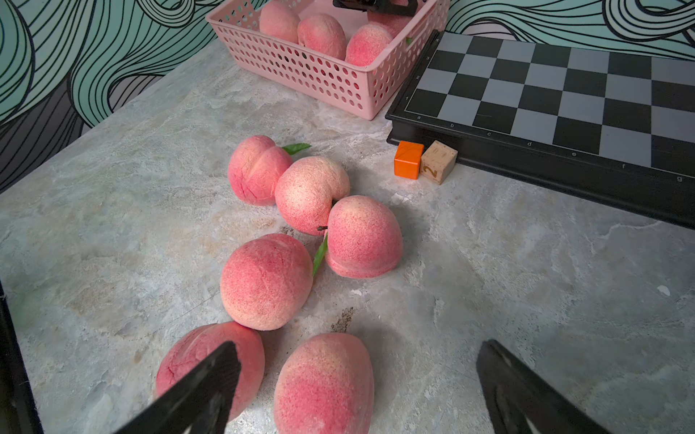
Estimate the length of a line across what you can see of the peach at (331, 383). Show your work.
Real size: about 6.9 cm
Edge pixels: (277, 383), (373, 383)
Size in the image = 373 - 277 = 96 px
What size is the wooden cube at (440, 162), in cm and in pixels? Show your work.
Real size: about 3.6 cm
Edge pixels: (423, 154), (452, 169)
Size in the image = sqrt((452 - 423)^2 + (169 - 154)^2) = 33 px
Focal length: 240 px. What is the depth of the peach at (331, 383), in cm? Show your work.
Distance from the camera = focal length * real size / size in the image = 240 * 6.9 / 96 = 17.2 cm
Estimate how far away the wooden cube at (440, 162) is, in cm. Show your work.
Distance from the camera = focal length * real size / size in the image = 240 * 3.6 / 33 = 26.2 cm
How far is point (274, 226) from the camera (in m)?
0.30
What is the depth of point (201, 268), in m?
0.29
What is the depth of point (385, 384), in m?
0.21
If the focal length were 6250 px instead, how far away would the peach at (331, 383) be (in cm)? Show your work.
Distance from the camera = focal length * real size / size in the image = 6250 * 6.9 / 96 = 449.2 cm
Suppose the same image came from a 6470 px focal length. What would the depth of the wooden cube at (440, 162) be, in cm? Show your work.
Distance from the camera = focal length * real size / size in the image = 6470 * 3.6 / 33 = 705.8 cm
